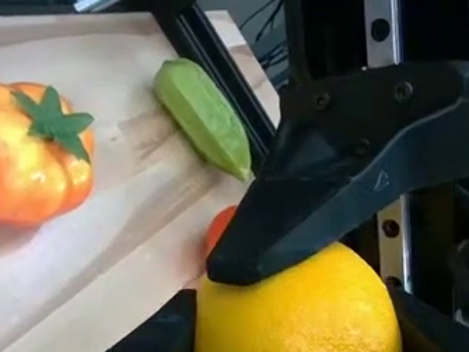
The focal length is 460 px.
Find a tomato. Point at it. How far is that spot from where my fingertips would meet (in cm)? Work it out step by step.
Where the fingertips would meet: pixel (303, 317), depth ~ 10.9 cm
Tomato: pixel (13, 145), depth ~ 21.9 cm
Ahead = object depth - fingertip depth = 21.9 - 10.9 = 11.0 cm
Right of the fingertips ~ -12.9 cm
Down from the fingertips ~ -6.4 cm
Distance = sqrt(ahead**2 + right**2 + down**2) = sqrt(11.0**2 + (-12.9)**2 + (-6.4)**2) = 18.1 cm
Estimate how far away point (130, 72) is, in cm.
41.2
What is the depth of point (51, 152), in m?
0.234
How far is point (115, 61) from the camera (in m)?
0.402
